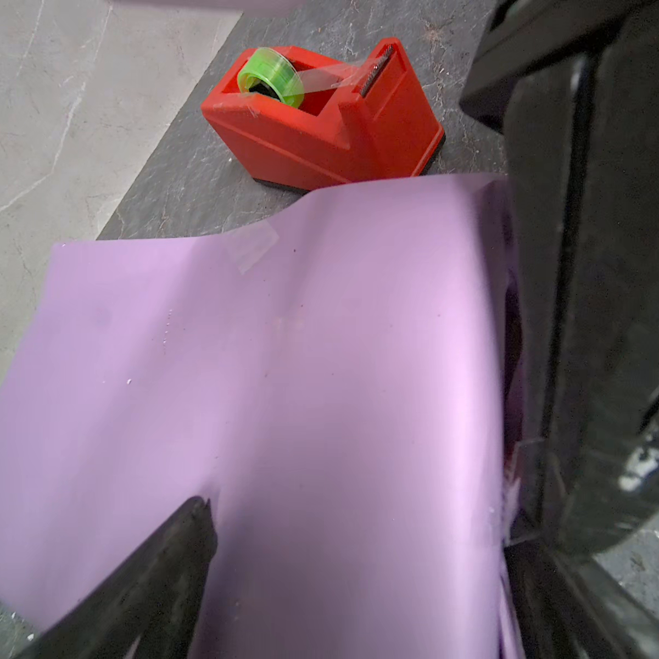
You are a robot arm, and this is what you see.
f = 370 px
Q1. Test item: indicate whether the green roll is located left or right of the gripper.
A1. left

Q2. What is the Euclidean distance from the gripper fingertips to the red tape dispenser in millimetres?
A2. 194

Q3. What advance is still needed to bring the fingertips level with the green roll in millimetres?
A3. 196

